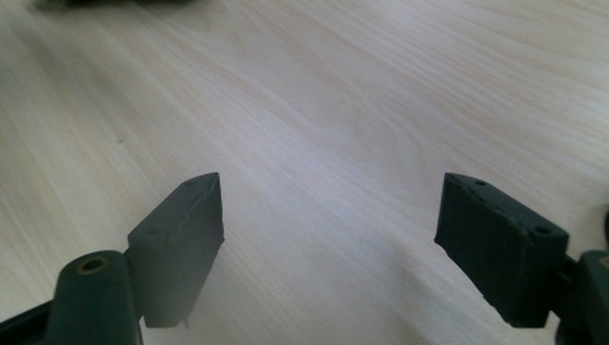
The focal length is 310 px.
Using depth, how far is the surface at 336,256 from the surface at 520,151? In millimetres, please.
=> 103 millimetres
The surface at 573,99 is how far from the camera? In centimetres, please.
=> 16.1 centimetres
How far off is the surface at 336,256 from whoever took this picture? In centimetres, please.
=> 13.5 centimetres
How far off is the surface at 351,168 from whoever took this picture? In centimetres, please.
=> 15.4 centimetres
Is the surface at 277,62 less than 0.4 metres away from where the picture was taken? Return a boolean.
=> true
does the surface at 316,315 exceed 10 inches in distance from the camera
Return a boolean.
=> false
